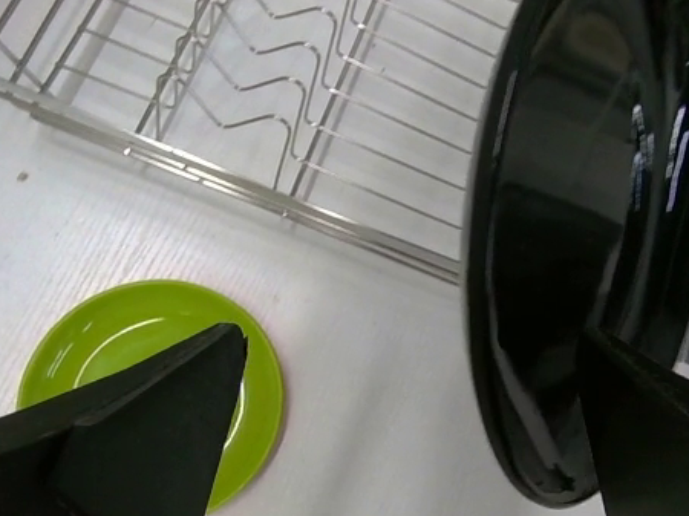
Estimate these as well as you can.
In the picture, is moving to the lime green plate at pixel (118,328) from the centre a move towards or away from the left edge? Towards.
In photo terms, if a rope tied to the lime green plate at pixel (118,328) is pulled leftwards, does the lime green plate at pixel (118,328) move toward the centre or away from the centre? Away from the centre.
